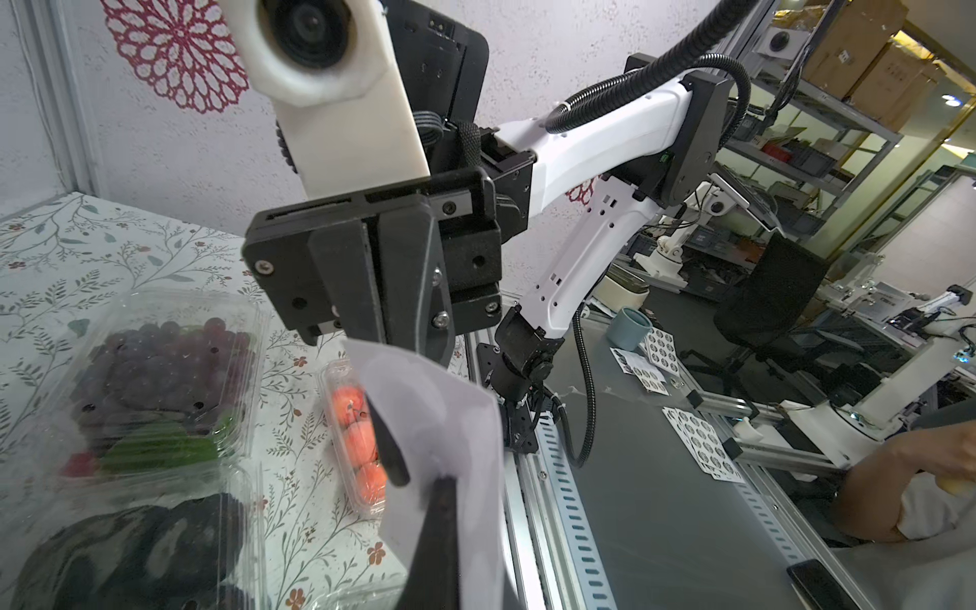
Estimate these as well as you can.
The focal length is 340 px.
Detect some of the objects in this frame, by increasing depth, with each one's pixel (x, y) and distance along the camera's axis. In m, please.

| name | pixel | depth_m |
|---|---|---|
| clear plastic container | [192, 537] | 0.236 |
| green vegetable | [154, 445] | 0.270 |
| clear plastic container | [166, 378] | 0.307 |
| red grape bunch | [189, 377] | 0.317 |
| orange ball | [371, 479] | 0.331 |
| orange ball | [360, 445] | 0.361 |
| clear plastic container | [345, 406] | 0.394 |
| orange ball | [349, 406] | 0.396 |
| black smartphone | [819, 586] | 0.473 |

